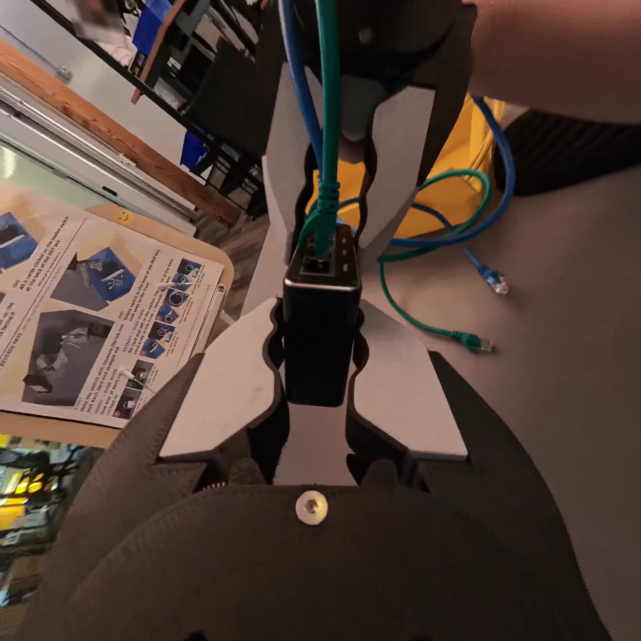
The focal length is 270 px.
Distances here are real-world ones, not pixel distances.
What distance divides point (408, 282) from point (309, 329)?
310mm

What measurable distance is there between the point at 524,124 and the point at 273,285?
1.598ft

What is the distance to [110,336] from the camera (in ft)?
1.27

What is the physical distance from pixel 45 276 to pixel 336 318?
47.0cm

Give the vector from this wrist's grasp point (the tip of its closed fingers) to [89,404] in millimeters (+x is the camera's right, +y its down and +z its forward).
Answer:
(-313, 122, 221)

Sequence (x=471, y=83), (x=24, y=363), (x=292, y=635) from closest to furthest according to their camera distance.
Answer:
(x=292, y=635), (x=471, y=83), (x=24, y=363)

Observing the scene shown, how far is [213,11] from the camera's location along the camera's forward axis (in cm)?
315.1

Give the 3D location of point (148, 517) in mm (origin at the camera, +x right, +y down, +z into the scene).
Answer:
(-33, 38, 52)

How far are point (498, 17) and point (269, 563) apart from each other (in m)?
0.32

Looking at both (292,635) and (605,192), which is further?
(605,192)

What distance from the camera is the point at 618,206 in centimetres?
25.2

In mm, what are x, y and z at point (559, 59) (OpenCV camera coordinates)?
(176, -192, 198)

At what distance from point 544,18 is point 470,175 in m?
0.12

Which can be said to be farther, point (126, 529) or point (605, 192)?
point (605, 192)

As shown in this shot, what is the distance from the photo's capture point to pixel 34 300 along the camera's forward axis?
0.36m

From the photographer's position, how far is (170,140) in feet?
14.42

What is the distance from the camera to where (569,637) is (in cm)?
3.7

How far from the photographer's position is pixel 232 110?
90.9 cm

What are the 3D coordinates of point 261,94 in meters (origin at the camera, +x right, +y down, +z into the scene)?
(-0.028, -0.107, 0.127)

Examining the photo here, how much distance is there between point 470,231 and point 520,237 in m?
0.10

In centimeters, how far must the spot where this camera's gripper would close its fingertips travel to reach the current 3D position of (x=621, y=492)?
25.4

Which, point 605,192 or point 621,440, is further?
point 605,192

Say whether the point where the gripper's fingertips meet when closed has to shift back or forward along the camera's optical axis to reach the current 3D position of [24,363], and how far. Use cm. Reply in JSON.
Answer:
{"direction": "forward", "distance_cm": 19.7}

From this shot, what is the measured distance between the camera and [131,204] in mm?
3495

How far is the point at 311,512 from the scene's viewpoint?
0.05 metres

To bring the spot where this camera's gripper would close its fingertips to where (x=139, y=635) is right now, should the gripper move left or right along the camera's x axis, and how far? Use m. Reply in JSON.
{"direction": "left", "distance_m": 0.024}

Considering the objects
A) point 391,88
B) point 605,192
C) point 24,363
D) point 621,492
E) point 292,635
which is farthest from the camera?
point 24,363
